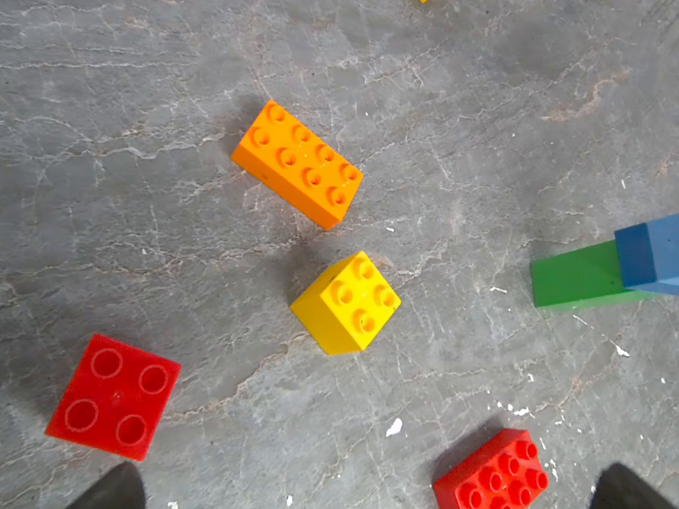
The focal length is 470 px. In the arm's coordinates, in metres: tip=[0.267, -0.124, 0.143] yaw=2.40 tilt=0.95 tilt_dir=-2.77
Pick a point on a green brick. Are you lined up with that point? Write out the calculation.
Green brick: pixel (579, 280)
Where the gripper would land if lowered straight down: (211, 435)
Offset right in the picture ≈ 0.212 m
Offset up in the picture ≈ 0.080 m
Picture right, in the arm's axes = (cos(yaw), sin(yaw)) = (cos(2.40), sin(2.40)) = (-0.737, 0.675)
Picture up, in the arm's axes = (-sin(yaw), cos(yaw)) = (-0.675, -0.737)
Move = offset right * picture right + offset up * picture up = 0.212 * (-0.737, 0.675) + 0.080 * (-0.675, -0.737) = (-0.210, 0.084) m
New position = tip + move = (0.267, -0.124) + (-0.210, 0.084) = (0.057, -0.040) m
Distance to move = sqrt((-0.210)^2 + 0.084^2) = 0.226 m
Lined up (within 0.02 m)? 0.226 >= 0.02, so no
